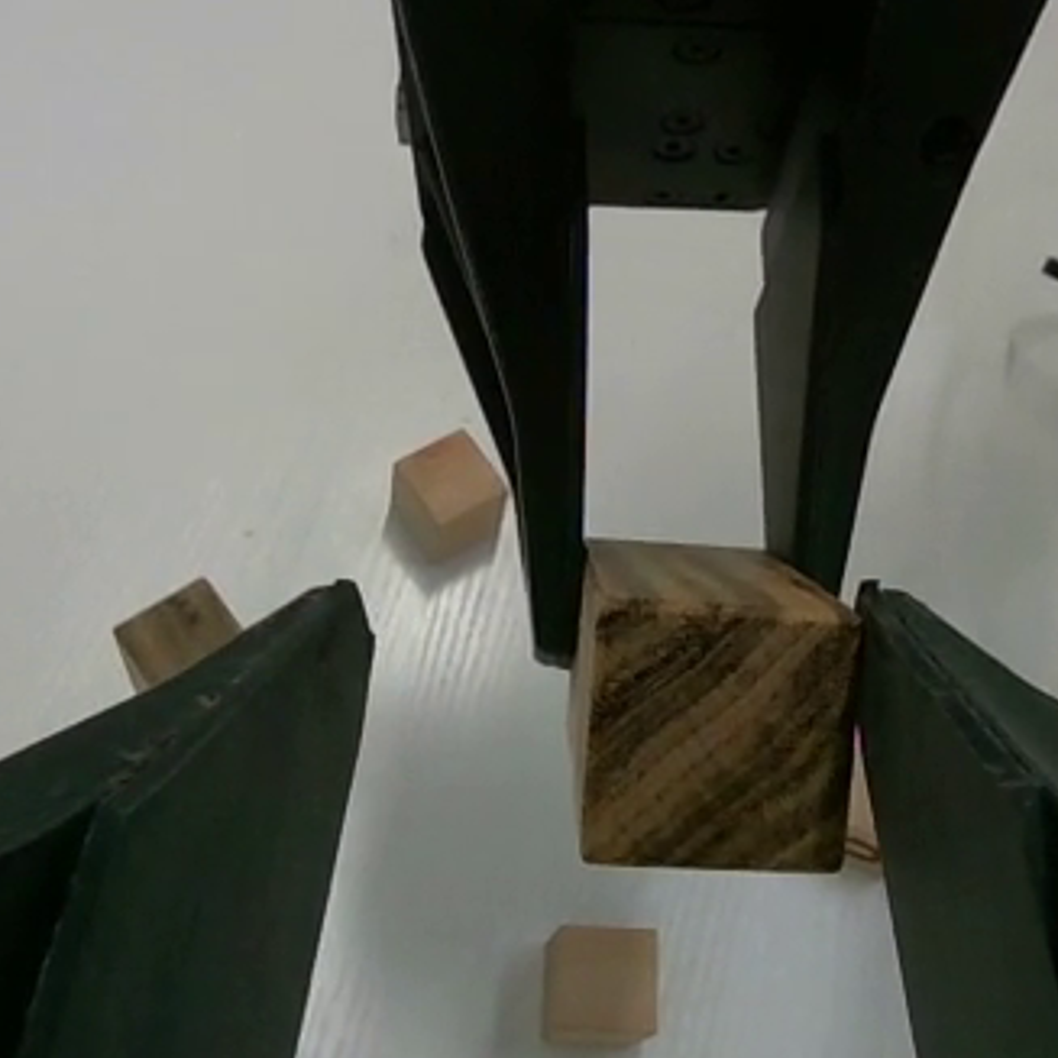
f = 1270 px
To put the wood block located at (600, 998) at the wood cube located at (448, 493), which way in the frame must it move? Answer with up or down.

up

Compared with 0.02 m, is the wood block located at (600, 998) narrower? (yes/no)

no

